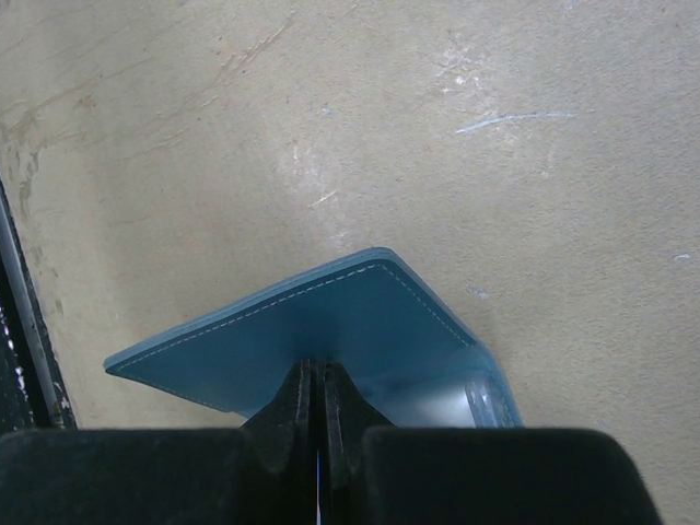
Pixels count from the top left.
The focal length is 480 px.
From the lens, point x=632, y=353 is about 14.8 cm away.
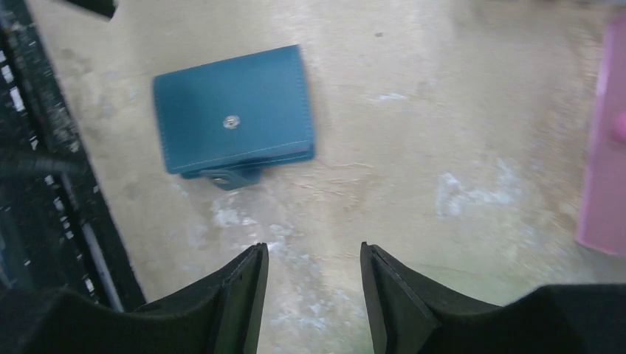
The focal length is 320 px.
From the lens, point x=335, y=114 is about 23.2 cm away.
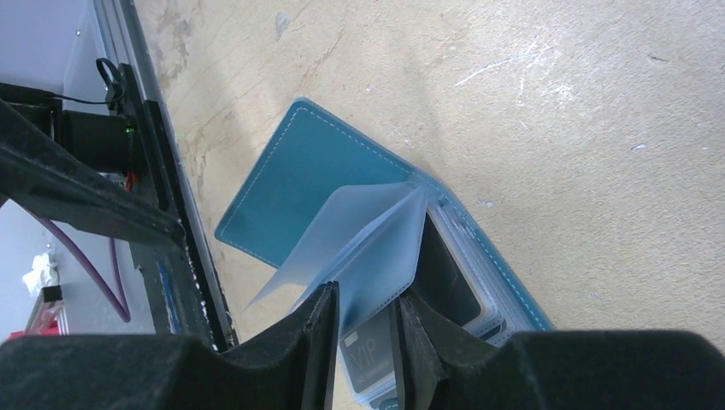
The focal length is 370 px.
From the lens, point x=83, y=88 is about 56.3 cm away.
